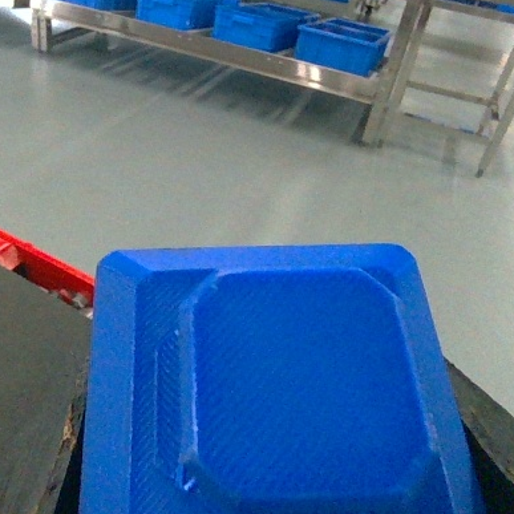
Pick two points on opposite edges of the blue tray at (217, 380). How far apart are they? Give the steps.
Actual size ≈ 4.7 cm
Edges: (89, 380), (449, 380)
Apparent size = 449 − 89 = 360 px
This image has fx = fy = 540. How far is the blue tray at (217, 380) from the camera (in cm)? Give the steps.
Depth = focal length × actual size / apparent size = 540 × 4.7 / 360 = 7.0 cm
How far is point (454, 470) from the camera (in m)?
0.064
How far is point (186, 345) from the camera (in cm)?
6.4
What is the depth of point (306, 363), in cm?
6.6
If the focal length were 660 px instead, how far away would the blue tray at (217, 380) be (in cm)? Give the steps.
Depth = focal length × actual size / apparent size = 660 × 4.7 / 360 = 8.6 cm
